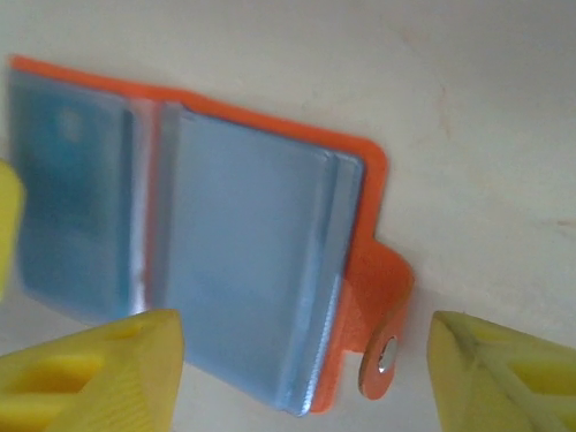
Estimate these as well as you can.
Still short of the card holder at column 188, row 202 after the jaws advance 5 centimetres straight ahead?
yes

